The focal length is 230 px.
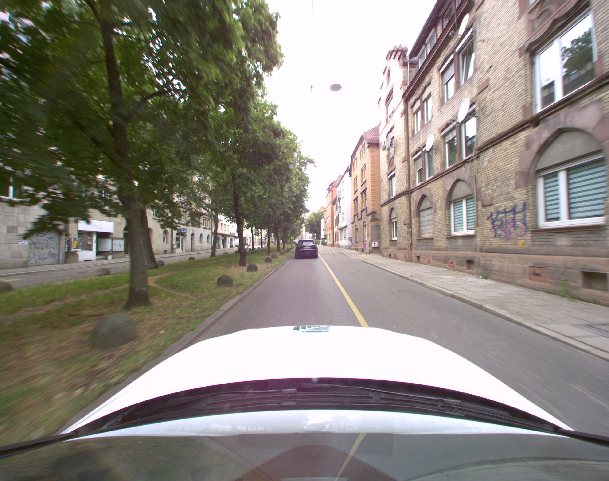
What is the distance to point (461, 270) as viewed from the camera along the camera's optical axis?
9992 millimetres

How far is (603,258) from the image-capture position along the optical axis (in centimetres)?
495

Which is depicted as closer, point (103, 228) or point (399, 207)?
point (399, 207)

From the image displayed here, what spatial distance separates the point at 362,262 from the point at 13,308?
590 inches

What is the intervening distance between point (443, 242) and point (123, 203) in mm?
12636

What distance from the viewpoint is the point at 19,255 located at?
14534 millimetres

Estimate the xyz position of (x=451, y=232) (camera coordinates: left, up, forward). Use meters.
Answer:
(-6.93, 0.33, 11.03)

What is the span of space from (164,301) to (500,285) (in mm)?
9344

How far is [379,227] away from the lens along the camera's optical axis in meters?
23.5

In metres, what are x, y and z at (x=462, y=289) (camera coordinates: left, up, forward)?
(-4.45, -1.45, 6.58)

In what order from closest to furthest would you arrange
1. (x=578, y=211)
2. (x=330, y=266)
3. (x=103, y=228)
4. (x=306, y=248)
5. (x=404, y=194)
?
1. (x=578, y=211)
2. (x=330, y=266)
3. (x=404, y=194)
4. (x=306, y=248)
5. (x=103, y=228)

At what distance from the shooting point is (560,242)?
231 inches

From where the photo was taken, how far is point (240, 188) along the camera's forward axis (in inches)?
503

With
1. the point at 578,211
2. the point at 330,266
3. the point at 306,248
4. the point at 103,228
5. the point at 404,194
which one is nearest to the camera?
the point at 578,211

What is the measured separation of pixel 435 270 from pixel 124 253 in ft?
91.7

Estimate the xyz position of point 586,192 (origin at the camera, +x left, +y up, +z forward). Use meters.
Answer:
(-6.79, 1.12, 5.57)

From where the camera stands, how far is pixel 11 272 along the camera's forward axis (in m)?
12.7

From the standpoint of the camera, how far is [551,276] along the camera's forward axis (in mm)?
6019

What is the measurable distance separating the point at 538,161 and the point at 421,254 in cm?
764

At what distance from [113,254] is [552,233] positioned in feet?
95.5

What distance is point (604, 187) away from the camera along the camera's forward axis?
16.3 feet

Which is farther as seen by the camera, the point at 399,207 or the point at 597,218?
the point at 399,207

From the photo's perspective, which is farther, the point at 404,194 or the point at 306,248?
the point at 306,248
